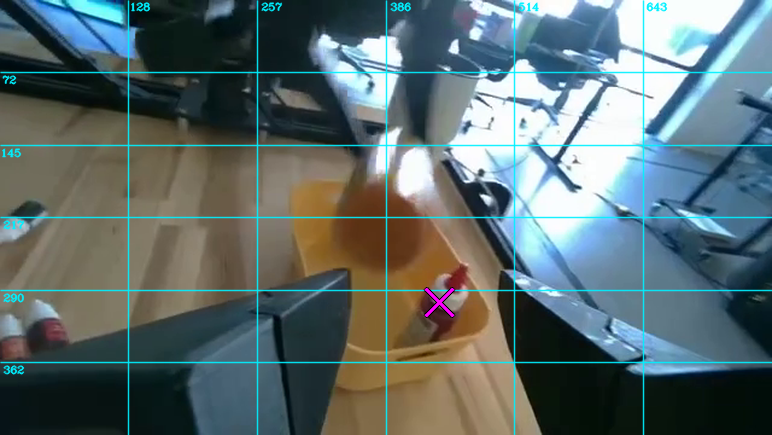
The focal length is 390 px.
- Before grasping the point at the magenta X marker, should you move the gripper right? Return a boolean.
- True
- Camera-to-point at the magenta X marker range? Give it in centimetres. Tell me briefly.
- About 30.9 cm.
